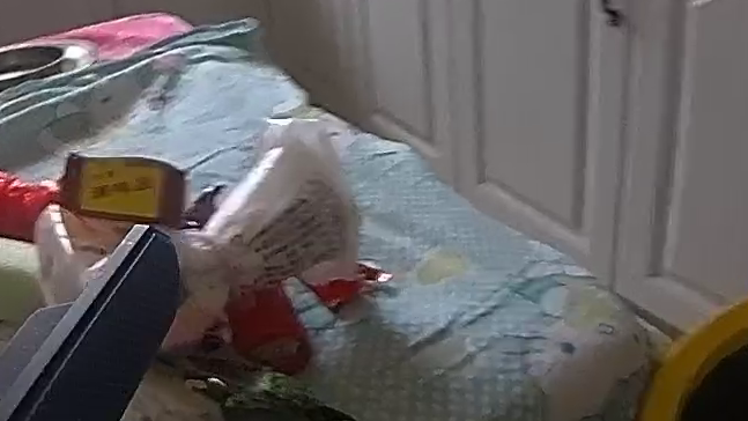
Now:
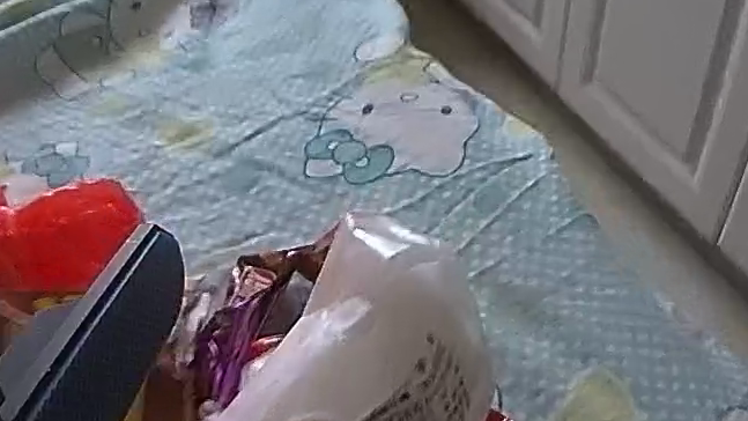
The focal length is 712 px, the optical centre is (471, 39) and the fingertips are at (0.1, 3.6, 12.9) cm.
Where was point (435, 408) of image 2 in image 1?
[323, 211]
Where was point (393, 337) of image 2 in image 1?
[295, 168]
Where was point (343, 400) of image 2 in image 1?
[270, 198]
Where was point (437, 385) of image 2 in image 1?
[322, 198]
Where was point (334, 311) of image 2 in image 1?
[263, 158]
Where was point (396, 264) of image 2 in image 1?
[294, 130]
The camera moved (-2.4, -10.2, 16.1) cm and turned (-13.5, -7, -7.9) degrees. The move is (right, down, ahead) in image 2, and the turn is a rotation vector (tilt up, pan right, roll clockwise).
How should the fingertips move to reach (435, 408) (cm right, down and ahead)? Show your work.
Same point in image 1: (323, 211)
Lens distortion: too large to triangulate
Depth by eye ≈ 16.9 cm
Right of the camera ≈ -1.0 cm
Down from the camera ≈ 9.7 cm
From the fingertips = (right, down, depth) − fingertips = (-1.0, 9.7, 16.9) − (0.1, 3.6, 12.9) = (-1.1, 6.1, 4.0) cm
Between the fingers? no
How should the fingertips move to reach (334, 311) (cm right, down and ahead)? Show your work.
Same point in image 1: (263, 158)
Lens distortion: large, but it has little effect on this depth
With the camera's turn undone = (263, 158) rotated by (13.5, 7, 7.9) degrees = (353, -34)
Shift in y = -34 − 311 = -345 px
Pixels from centre = -34 − 39 = -73 px
Depth = (focal length × move down − pixels from centre × move ahead) ÷ shift = (712 × (-10.2) − (-73) × 16.1) ÷ (-345) = (-7262.4 − (-1175.3)) ÷ (-345) = -6087.1 ÷ (-345) = 17.6 cm
Right of the camera ≈ -3.6 cm
Down from the camera ≈ 7.2 cm
From the fingertips = (right, down, depth) − fingertips = (-3.6, 7.2, 17.6) − (0.1, 3.6, 12.9) = (-3.7, 3.6, 4.7) cm
Between the fingers? no
